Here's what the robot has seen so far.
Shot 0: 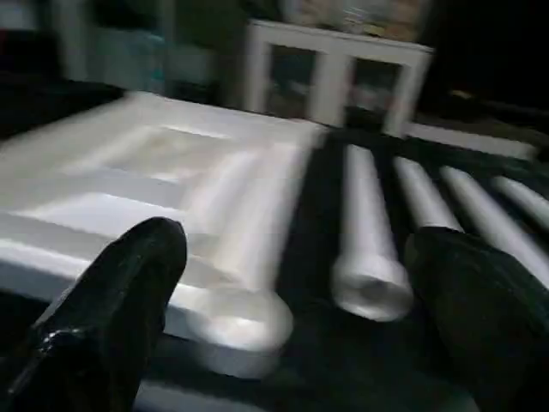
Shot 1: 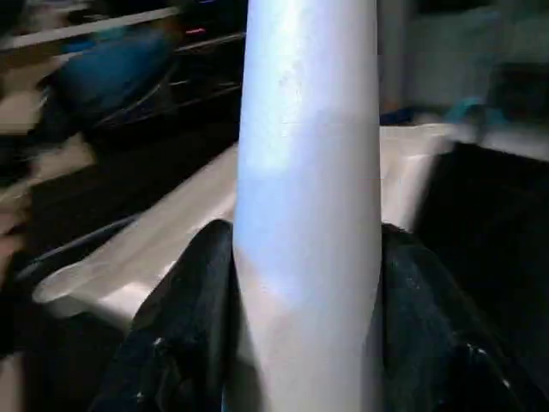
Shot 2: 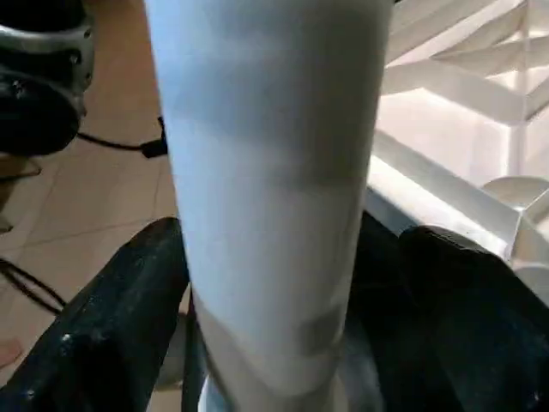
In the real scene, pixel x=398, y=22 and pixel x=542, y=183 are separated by 0.275 m, point to point.
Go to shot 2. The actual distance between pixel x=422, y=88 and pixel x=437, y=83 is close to 0.014 m.
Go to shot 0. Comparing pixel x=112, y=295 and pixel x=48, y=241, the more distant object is pixel x=48, y=241.
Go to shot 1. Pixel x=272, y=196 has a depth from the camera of 0.087 m.
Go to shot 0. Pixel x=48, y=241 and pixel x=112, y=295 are 0.216 m apart.
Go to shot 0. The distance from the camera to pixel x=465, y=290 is 0.074 m.
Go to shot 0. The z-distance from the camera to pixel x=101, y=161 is 0.390 m.
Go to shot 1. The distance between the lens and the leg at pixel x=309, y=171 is 0.086 m.
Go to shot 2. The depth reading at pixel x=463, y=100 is 0.299 m.
